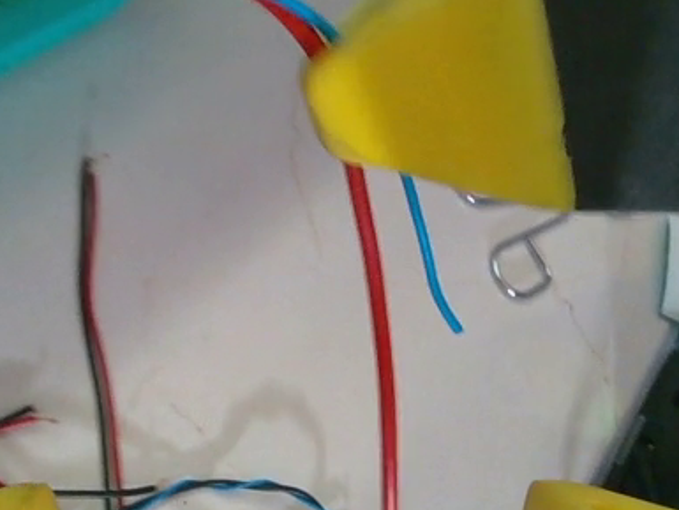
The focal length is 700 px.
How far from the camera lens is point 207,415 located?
1.086 ft

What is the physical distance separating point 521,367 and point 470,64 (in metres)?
0.376

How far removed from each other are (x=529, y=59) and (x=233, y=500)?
0.930 ft

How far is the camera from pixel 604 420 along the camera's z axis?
0.462m

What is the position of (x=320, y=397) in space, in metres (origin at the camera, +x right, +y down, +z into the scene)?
(-0.011, 0.075, 0.365)

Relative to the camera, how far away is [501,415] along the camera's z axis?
0.422 m

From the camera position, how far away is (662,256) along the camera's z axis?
1.819 feet

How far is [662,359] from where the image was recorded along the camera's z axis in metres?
0.513

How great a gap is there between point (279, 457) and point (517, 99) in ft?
0.928

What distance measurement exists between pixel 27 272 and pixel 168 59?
153 millimetres

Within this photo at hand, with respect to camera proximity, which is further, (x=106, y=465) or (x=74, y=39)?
(x=74, y=39)

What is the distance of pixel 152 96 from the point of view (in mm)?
379

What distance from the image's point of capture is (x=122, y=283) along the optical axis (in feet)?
1.091

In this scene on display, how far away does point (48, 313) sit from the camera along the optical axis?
1.016 ft

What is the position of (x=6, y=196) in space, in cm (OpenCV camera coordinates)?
(-15.9, -2.8, 31.9)

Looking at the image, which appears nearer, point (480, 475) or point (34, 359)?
point (34, 359)

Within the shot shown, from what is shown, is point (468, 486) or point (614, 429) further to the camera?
point (614, 429)

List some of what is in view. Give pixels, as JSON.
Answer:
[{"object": "red cable", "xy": [380, 367]}]
